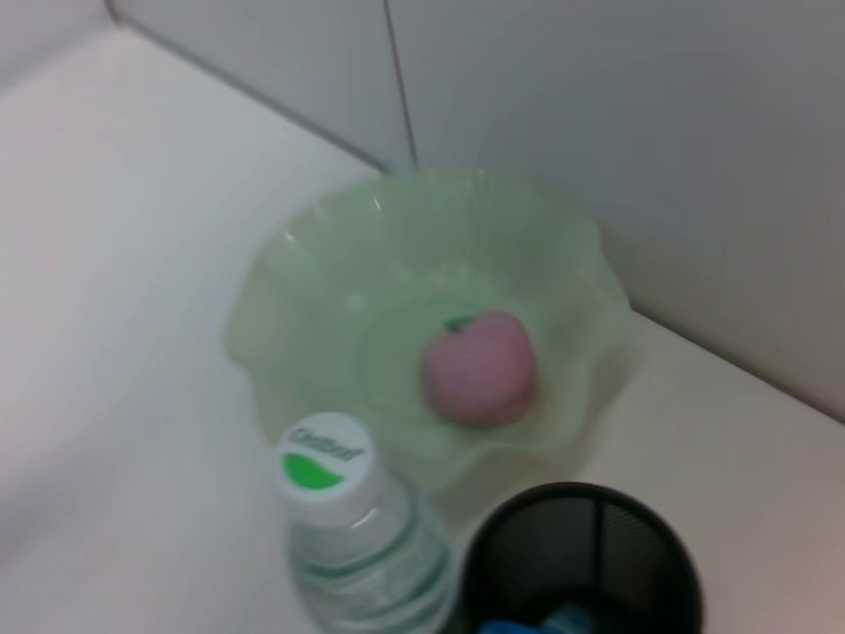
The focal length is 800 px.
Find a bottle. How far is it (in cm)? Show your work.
Position in the image: (367, 547)
Opposite edges: (288, 537), (432, 514)
Size in the image = sqrt((432 - 288)^2 + (537 - 514)^2) = 146 px
Real size: about 4.9 cm
Distance = focal length * real size / size in the image = 800 * 4.9 / 146 = 26.8 cm
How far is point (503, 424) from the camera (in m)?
0.430
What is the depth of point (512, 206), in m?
0.479
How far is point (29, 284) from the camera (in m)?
0.562
